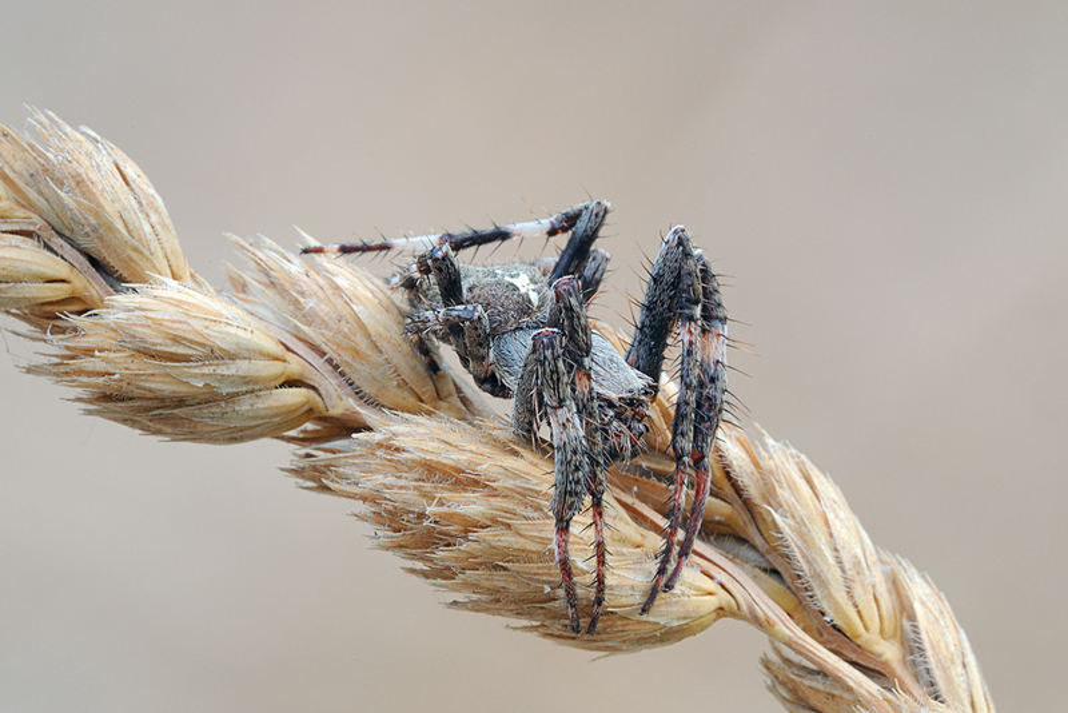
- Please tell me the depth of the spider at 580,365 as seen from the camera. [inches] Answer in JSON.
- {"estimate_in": 1}
